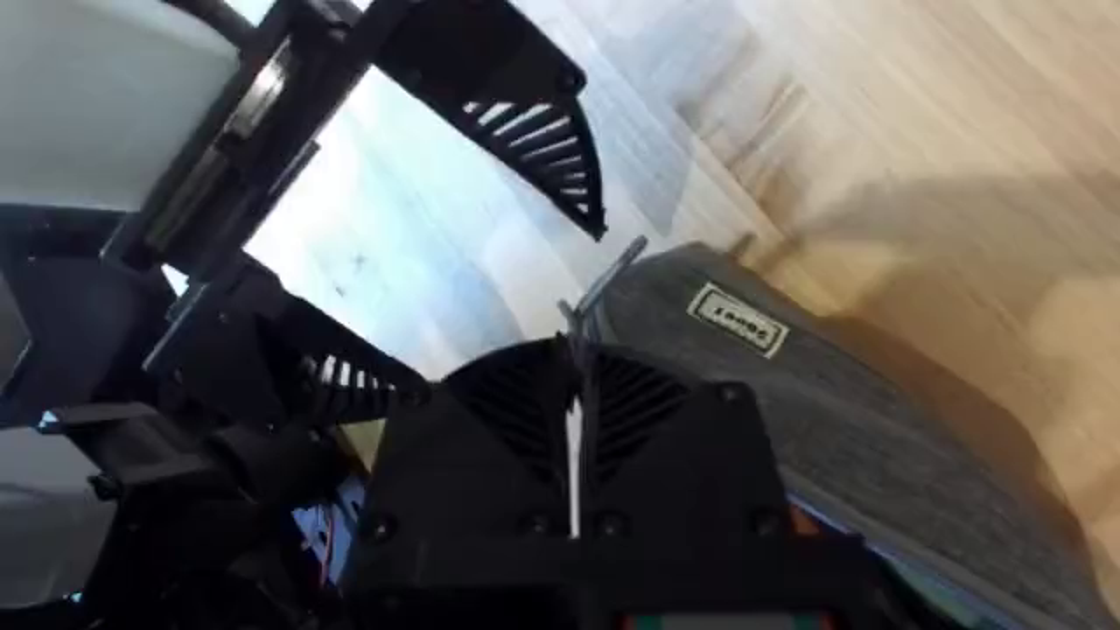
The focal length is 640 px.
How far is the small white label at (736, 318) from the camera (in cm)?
23.5
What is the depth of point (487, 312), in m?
0.360
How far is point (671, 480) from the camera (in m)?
0.120
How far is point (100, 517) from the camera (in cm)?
26.9
